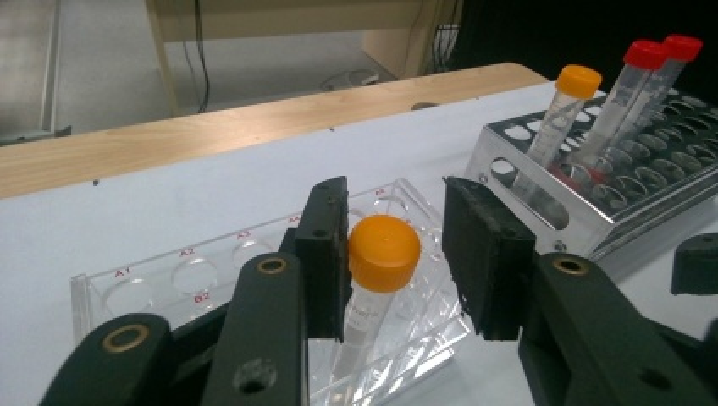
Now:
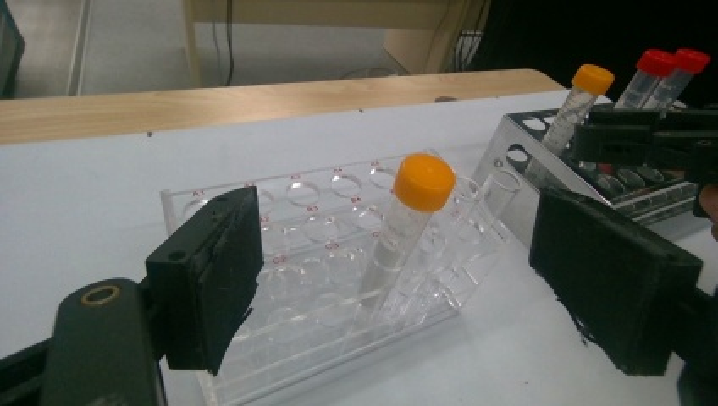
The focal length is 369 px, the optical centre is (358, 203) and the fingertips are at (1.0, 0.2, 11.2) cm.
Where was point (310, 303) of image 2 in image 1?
out of view
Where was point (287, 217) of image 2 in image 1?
[231, 290]
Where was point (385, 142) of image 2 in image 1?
[359, 164]
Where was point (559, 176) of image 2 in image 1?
[549, 190]
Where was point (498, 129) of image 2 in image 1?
[479, 141]
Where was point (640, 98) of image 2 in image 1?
[631, 94]
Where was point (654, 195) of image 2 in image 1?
[659, 202]
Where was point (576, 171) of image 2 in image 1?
[568, 184]
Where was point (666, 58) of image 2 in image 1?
[655, 49]
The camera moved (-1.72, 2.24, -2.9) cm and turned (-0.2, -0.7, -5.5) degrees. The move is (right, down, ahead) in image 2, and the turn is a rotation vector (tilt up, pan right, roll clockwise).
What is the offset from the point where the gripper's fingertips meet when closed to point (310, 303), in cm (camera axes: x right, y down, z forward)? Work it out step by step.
Match in image 1: out of view, so can't triangulate
Estimated depth ≈ 14.6 cm
Right of the camera = (x − centre x) × depth ÷ focal length = (310 − 358) × 14.6 ÷ 369 = -1.9 cm
Down from the camera = (y − centre y) × depth ÷ focal length = (303 − 203) × 14.6 ÷ 369 = 4.0 cm
From the fingertips = (right, down, depth) − fingertips = (-1.9, 4.0, 14.6) − (1.0, 0.2, 11.2) = (-2.9, 3.8, 3.4) cm
Between the fingers? no
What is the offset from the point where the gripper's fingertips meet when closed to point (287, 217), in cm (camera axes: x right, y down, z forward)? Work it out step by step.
Match in image 1: (231, 290)
Lens distortion: small
With the camera's turn undone = (231, 290) rotated by (0.2, 0.7, 5.5) degrees = (228, 276)
Disparity in x = 228 − 287 = -59 px
Pixels from centre = 228 − 358 = -130 px
Depth = (focal length × move right − pixels from centre × move ahead) ÷ disparity = (369 × (-1.72) − (-130) × (-2.9)) ÷ (-59) = (-634.68 − 377) ÷ (-59) = -1011.68 ÷ (-59) = 17.1 cm
Right of the camera = (x − centre x) × depth ÷ focal length = (287 − 358) × 17.1 ÷ 369 = -3.3 cm
Down from the camera = (y − centre y) × depth ÷ focal length = (217 − 203) × 17.1 ÷ 369 = 0.6 cm
From the fingertips = (right, down, depth) − fingertips = (-3.3, 0.6, 17.1) − (1.0, 0.2, 11.2) = (-4.3, 0.4, 5.9) cm
Between the fingers? no
